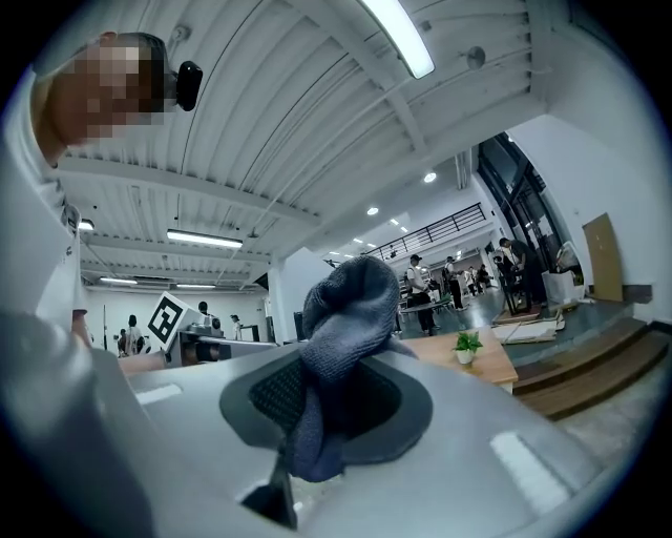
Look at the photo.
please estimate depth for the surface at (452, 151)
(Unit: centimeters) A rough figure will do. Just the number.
144

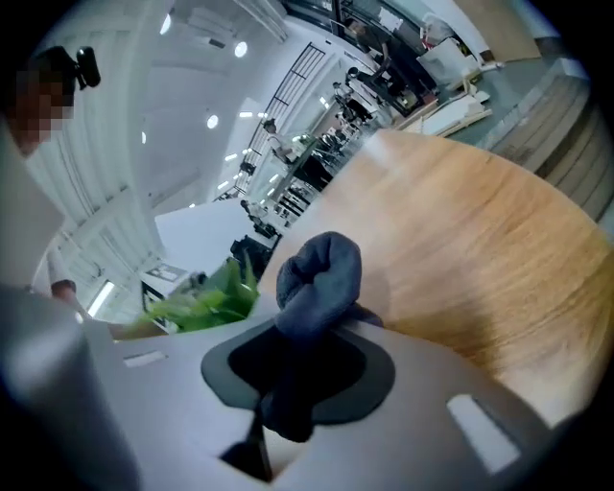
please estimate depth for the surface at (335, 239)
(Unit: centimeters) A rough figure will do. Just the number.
10

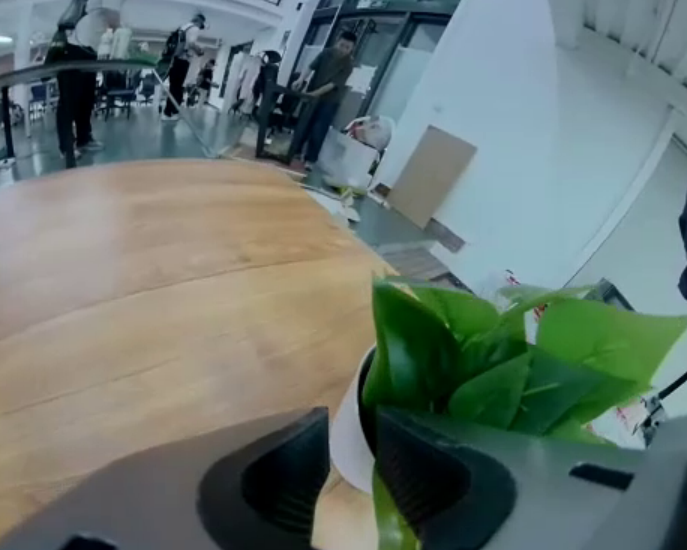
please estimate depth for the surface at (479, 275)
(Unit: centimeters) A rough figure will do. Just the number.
218

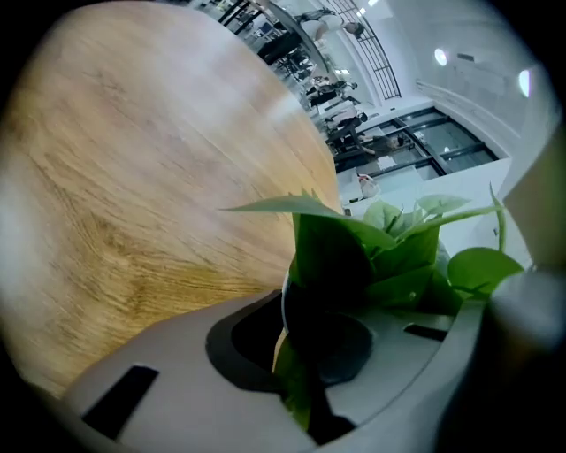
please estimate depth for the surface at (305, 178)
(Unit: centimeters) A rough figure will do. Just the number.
30

